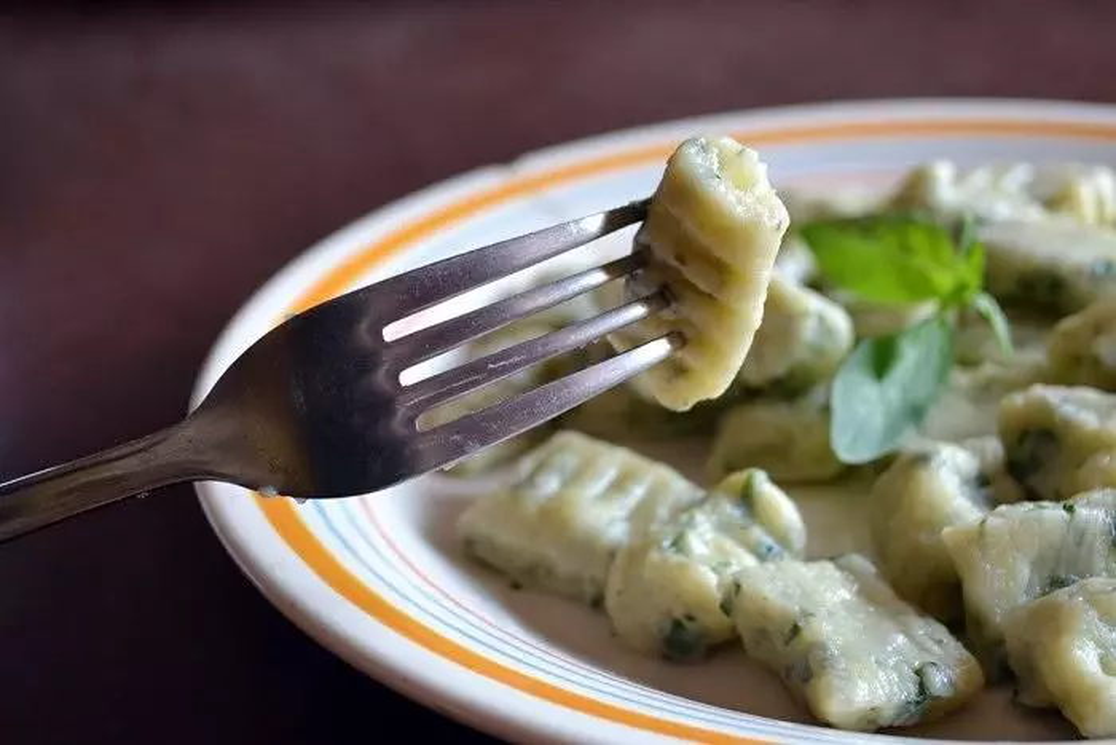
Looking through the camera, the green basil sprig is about 32 cm away.
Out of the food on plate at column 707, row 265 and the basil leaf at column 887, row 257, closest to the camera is the food on plate.
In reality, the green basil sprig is 4 cm wide.
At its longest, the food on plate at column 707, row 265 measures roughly 3 cm.
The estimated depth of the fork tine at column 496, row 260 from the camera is 28 cm.
